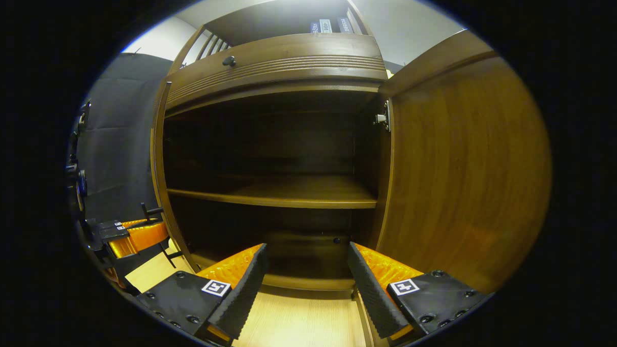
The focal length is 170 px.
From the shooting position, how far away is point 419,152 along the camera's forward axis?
14.9 cm

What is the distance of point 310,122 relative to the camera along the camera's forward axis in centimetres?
58.4

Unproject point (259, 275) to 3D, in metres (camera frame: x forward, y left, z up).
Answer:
(0.106, 0.041, -0.095)

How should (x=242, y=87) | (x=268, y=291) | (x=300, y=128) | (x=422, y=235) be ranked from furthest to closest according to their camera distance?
(x=300, y=128) > (x=268, y=291) > (x=242, y=87) > (x=422, y=235)

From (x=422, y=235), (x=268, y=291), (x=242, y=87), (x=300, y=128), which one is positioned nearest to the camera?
(x=422, y=235)

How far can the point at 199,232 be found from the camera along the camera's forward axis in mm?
462

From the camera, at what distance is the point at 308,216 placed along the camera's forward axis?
0.65 m

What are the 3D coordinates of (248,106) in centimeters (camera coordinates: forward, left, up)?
(36.9, 15.3, 19.9)

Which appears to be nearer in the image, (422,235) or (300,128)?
(422,235)

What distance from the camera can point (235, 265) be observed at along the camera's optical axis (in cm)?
9.5

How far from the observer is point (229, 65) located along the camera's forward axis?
22.6 centimetres

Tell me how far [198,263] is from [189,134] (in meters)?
0.50

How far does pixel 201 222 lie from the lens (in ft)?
1.58

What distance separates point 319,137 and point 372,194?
1.188 ft

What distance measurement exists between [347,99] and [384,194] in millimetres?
238

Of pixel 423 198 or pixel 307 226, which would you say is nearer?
pixel 423 198

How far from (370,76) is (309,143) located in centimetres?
40.2

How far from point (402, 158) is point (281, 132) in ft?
1.63

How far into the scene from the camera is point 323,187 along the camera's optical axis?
372mm

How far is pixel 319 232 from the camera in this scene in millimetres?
638

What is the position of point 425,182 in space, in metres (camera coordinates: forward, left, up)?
(0.138, -0.123, -0.010)

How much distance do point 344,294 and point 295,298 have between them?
0.16 metres

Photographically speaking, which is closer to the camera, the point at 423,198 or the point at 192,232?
the point at 423,198
